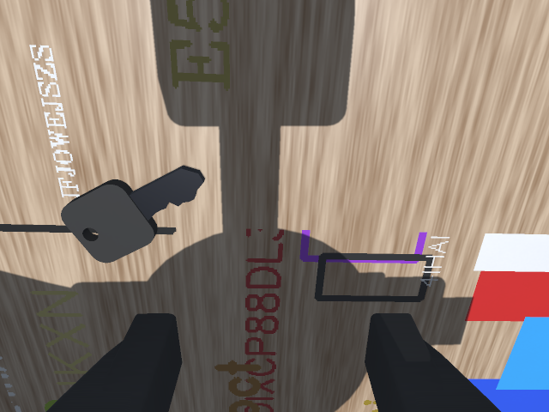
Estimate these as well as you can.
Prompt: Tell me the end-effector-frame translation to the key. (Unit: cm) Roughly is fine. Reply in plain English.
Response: Estimate: 4 cm left, 3 cm up and 1 cm forward.

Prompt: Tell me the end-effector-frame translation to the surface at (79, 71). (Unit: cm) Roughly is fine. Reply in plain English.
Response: Estimate: 4 cm left, 6 cm up and 2 cm forward.

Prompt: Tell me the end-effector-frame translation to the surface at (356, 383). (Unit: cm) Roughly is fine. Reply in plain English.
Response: Estimate: 3 cm right, 4 cm down and 2 cm forward.

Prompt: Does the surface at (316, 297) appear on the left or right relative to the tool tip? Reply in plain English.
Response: Confirmed: right.

